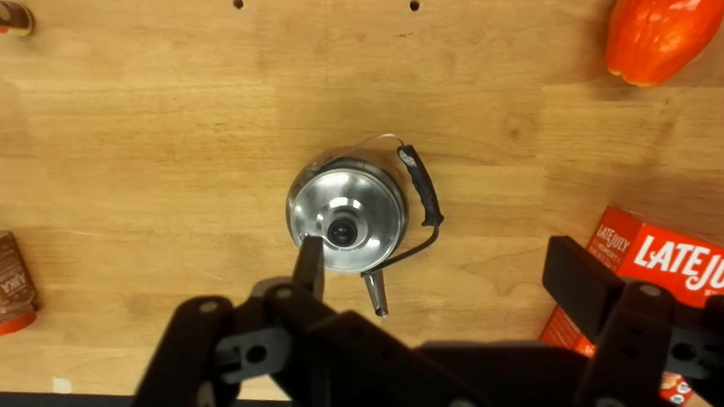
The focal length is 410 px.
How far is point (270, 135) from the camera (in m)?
0.412
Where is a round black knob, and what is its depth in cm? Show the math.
Position in the image: (343, 228)
Edge pixels: (327, 232), (357, 232)
Span in the image = 357 - 327 = 30 px
Actual span ~ 2.4 cm
Depth = focal length * actual span / span in the image = 410 * 2.4 / 30 = 32.8 cm
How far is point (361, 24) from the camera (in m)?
0.376
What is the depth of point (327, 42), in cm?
38.2
